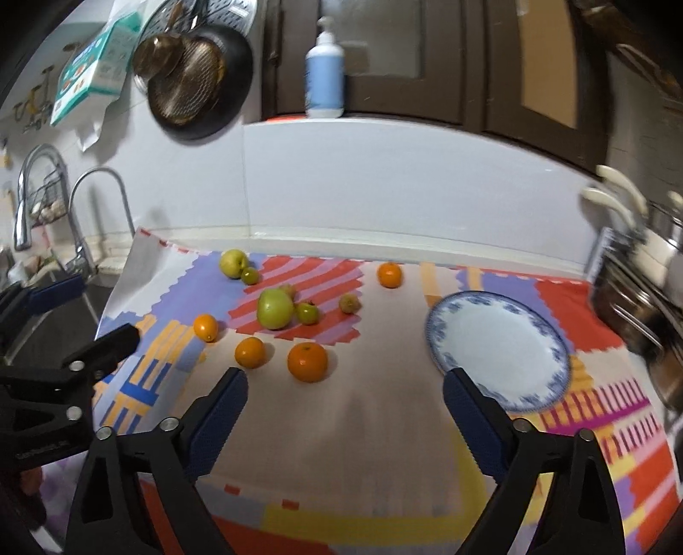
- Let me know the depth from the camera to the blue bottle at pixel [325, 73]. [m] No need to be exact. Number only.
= 0.29
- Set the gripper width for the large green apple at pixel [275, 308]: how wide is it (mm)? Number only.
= 45
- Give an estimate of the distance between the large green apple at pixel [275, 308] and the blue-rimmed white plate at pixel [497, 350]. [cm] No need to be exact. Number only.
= 28
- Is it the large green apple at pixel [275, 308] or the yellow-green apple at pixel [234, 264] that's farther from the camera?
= yellow-green apple
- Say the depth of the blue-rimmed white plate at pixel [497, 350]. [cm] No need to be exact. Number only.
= 29
